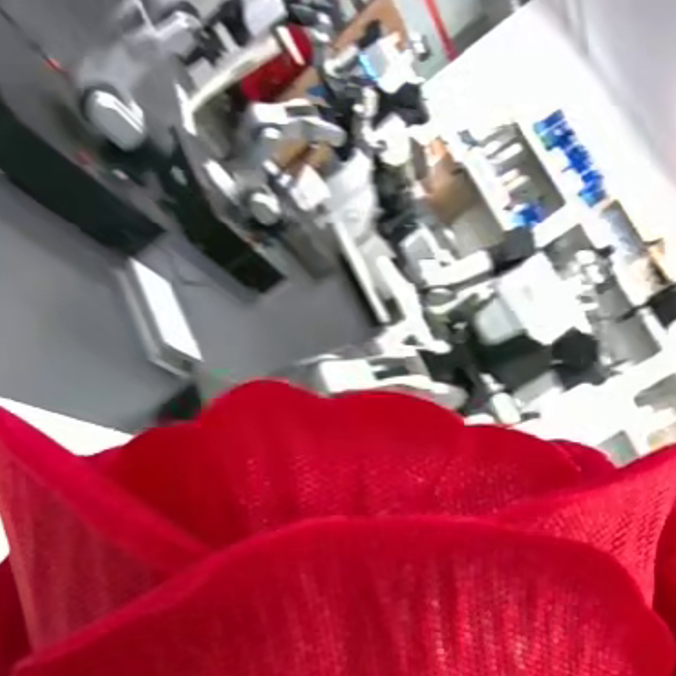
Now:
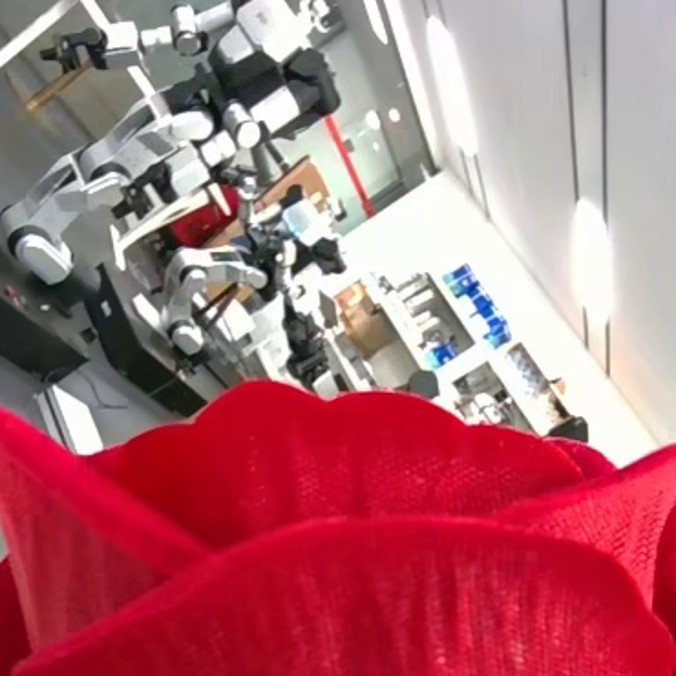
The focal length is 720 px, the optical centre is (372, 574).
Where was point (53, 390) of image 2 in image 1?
[133, 264]
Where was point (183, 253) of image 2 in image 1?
[256, 108]
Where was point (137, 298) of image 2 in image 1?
[210, 164]
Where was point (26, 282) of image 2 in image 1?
[99, 147]
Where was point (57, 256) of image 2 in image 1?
[129, 116]
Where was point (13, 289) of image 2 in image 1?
[87, 155]
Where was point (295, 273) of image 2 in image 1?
[375, 126]
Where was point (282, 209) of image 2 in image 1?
[359, 51]
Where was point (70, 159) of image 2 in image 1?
[136, 1]
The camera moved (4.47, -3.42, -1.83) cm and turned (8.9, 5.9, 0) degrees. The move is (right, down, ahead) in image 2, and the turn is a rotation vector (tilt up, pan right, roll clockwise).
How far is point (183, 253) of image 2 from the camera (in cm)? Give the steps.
Same point in image 1: (256, 108)
Lens distortion: too large to triangulate
Depth by eye ≈ 332.5 cm
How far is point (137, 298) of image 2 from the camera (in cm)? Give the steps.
Same point in image 1: (210, 164)
Lens distortion: small
Without the rotation = (210, 164) rotated by (-8.9, -5.9, 0) degrees = (145, 292)
Shift in x = 145 - 137 = 8 px, too small to triangulate
Depth by eye ≈ 378.2 cm
